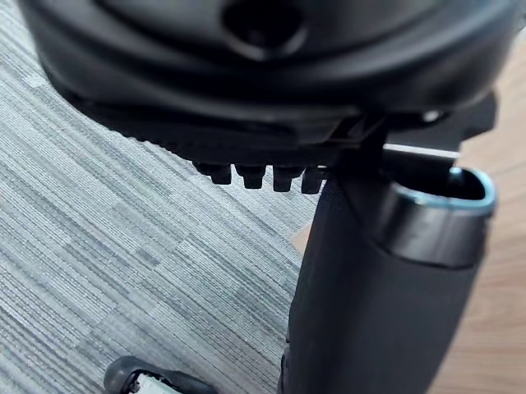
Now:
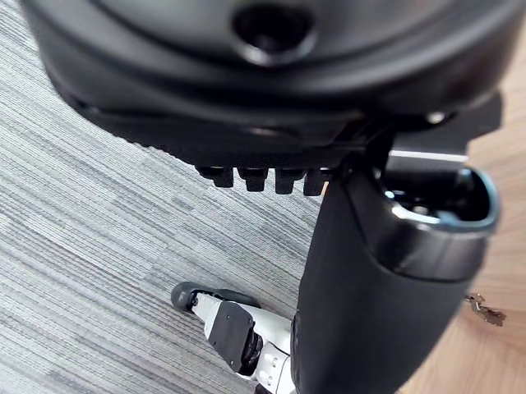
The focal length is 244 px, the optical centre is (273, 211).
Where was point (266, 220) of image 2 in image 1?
[243, 285]
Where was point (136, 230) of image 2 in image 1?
[82, 282]
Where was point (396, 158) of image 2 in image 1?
moved
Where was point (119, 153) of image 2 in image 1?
[89, 194]
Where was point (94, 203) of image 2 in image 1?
[43, 245]
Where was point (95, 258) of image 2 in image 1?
[22, 312]
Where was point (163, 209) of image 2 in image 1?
[122, 261]
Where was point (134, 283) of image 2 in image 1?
[61, 352]
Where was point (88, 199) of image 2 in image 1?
[36, 239]
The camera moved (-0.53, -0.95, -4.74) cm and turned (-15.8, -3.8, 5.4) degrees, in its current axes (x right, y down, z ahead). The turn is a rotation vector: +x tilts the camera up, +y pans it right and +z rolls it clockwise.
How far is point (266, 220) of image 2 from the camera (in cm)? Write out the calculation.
Match in image 1: (243, 285)
Lens distortion: small
Without the rotation = (243, 285) rotated by (15.8, 3.8, -5.4) degrees = (264, 217)
Disparity in y = 217 - 220 = -3 px, too small to triangulate
Depth: about 58.5 cm
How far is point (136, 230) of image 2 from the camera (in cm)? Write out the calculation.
Match in image 1: (82, 282)
Lens distortion: small
Without the rotation = (82, 282) rotated by (15.8, 3.8, -5.4) degrees = (119, 226)
Disparity in x = 119 - 136 = -17 px
Pixels from centre = 119 - 273 = -154 px
Depth = (focal length * move right - pixels from centre * move ahead) / disparity = (244 * (-0.53) - (-154) * (-4.74)) / (-17) = (-129.32 - 729.96) / (-17) = -859.28 / (-17) = 50.5 cm
